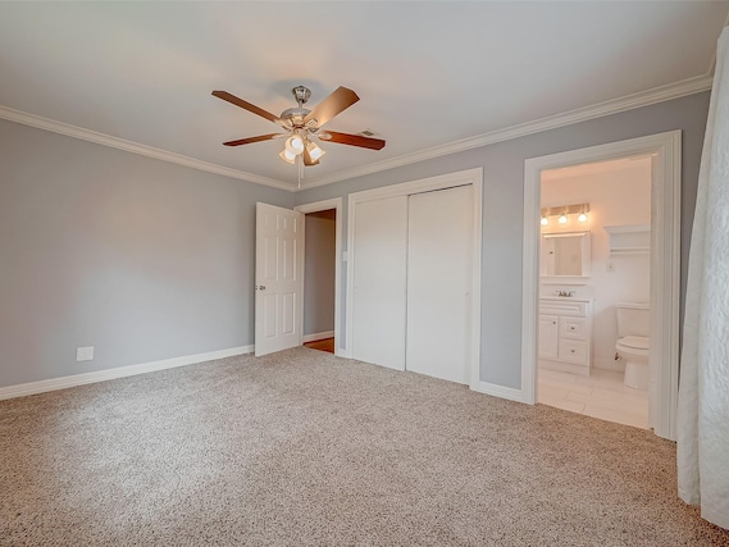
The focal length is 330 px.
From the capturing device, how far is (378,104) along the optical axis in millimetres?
2506

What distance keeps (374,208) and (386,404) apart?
2.25m

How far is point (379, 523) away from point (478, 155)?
2992mm

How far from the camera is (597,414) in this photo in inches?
109

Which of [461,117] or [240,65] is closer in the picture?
[240,65]

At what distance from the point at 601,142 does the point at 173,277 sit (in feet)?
13.8

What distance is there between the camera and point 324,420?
2411 millimetres

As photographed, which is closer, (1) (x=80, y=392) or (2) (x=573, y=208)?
(1) (x=80, y=392)

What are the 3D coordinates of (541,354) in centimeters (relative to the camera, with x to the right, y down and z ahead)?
(220, 101, 423)

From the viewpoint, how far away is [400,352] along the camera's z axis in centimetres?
376

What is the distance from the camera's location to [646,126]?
244 cm

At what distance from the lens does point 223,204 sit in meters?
4.01

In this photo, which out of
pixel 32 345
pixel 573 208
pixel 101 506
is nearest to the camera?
pixel 101 506

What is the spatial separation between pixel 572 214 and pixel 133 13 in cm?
468

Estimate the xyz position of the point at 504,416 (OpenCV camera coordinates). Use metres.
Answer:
(1.07, 1.11, 2.59)

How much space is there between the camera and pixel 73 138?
289 cm

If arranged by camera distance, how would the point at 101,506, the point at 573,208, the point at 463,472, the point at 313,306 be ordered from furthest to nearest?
the point at 313,306 → the point at 573,208 → the point at 463,472 → the point at 101,506

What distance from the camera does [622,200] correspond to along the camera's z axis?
400cm

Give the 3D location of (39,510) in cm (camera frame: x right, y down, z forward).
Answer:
(-148, 108, 140)

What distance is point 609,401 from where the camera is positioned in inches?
120

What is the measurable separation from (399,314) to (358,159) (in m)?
1.84

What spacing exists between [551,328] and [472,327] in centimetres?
165
